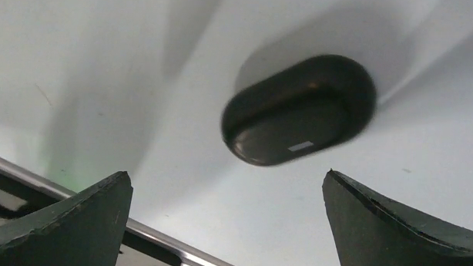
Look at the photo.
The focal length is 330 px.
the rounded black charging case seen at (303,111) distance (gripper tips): 0.045 meters
